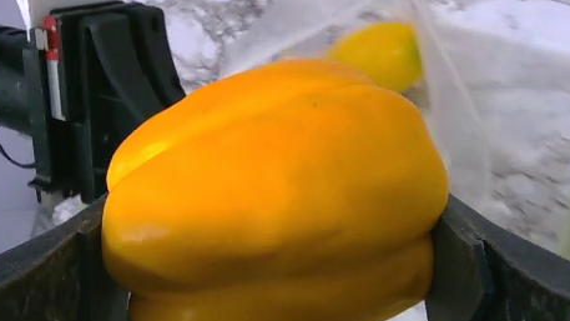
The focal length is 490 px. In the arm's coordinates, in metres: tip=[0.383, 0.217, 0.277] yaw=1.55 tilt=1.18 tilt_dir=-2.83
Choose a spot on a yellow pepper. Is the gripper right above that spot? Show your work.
Yellow pepper: pixel (275, 204)
Where the gripper would land: (281, 192)
Gap right in the picture ≈ 0.028 m
Gap up in the picture ≈ -0.005 m
Picture right, in the arm's axes = (cos(yaw), sin(yaw)) = (cos(1.55), sin(1.55)) = (0.021, 1.000)
Picture up, in the arm's axes = (-sin(yaw), cos(yaw)) = (-1.000, 0.021)
Move = gap right × picture right + gap up × picture up = 0.028 × (0.021, 1.000) + (-0.005) × (-1.000, 0.021) = (0.006, 0.028) m
Goal = tip + move = (0.383, 0.217) + (0.006, 0.028) = (0.389, 0.245) m
Length of the move = √(0.006² + 0.028²) = 0.029 m
Lined up (within 0.02 m)? 0.029 ≥ 0.02, so no
